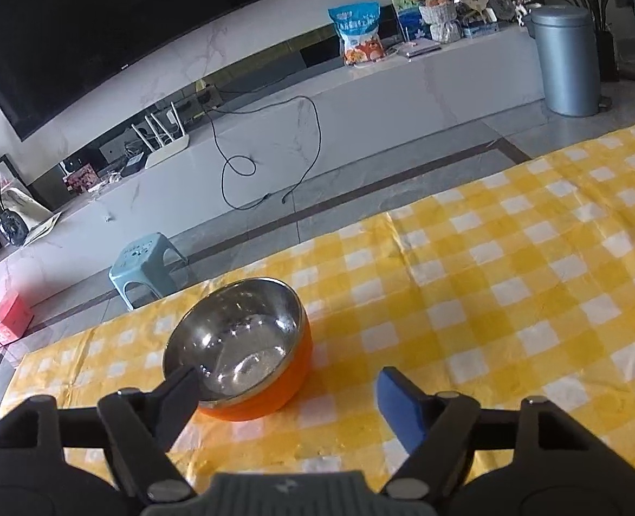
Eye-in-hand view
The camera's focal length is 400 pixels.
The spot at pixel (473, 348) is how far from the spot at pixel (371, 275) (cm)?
about 13.6 centimeters
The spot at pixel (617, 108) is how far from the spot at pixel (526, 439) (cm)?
about 165.8 centimeters
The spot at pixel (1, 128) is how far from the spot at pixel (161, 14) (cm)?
about 91.7 centimeters
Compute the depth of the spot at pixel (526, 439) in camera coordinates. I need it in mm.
about 68 millimeters
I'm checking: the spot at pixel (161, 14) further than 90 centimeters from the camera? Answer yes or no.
yes
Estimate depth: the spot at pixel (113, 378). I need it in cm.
about 41.9 centimeters
